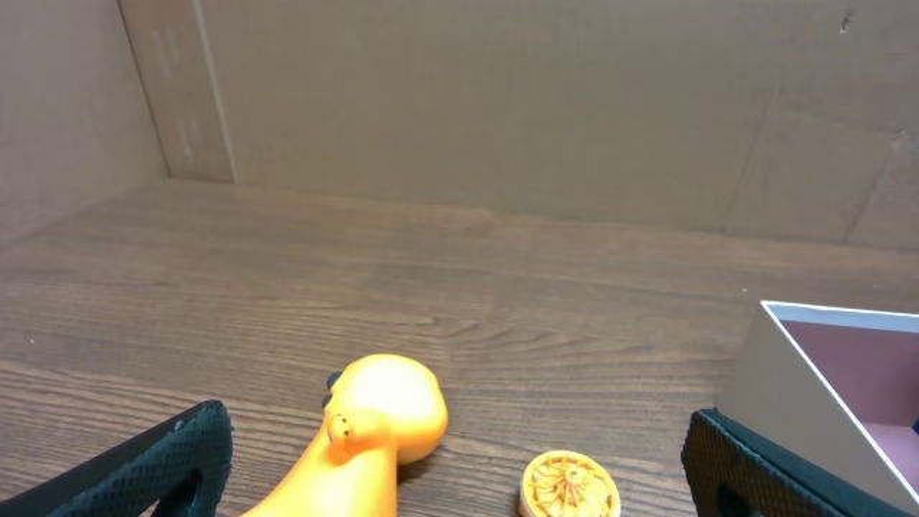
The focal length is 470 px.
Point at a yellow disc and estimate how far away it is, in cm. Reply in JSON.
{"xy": [570, 486], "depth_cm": 24.6}
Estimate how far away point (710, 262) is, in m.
0.52
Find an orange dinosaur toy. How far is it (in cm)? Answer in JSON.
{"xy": [376, 430], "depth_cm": 22.1}
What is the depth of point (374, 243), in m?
0.53
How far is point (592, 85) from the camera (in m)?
0.52
